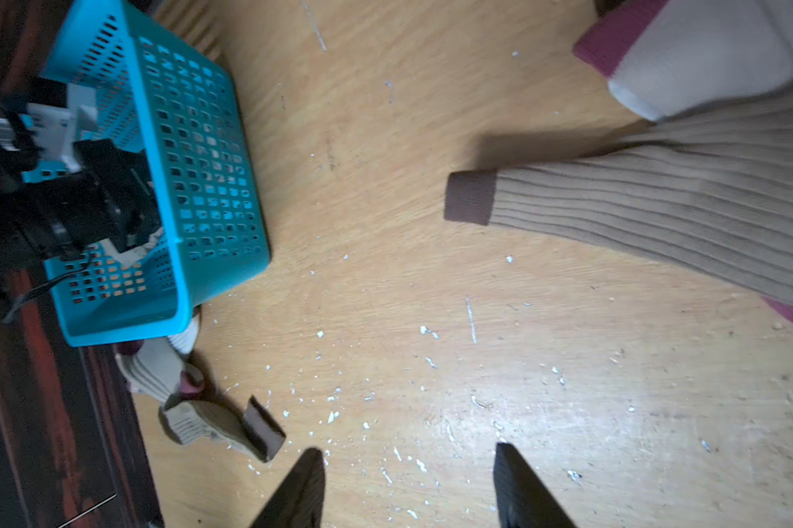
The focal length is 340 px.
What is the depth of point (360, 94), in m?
0.268
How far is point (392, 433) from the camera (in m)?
0.299
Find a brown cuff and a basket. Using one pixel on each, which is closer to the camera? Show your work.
Brown cuff: at (470, 189), depth ≈ 19.7 cm
Basket: at (165, 94), depth ≈ 26.3 cm
Depths: 19.7 < 26.3
Answer: brown cuff
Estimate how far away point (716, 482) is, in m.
0.182
